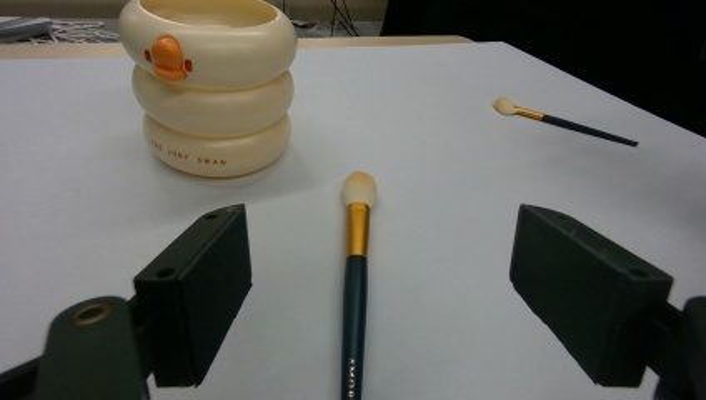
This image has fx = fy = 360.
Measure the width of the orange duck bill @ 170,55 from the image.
1.7 centimetres
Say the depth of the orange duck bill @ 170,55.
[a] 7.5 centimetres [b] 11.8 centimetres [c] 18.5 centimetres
[c]
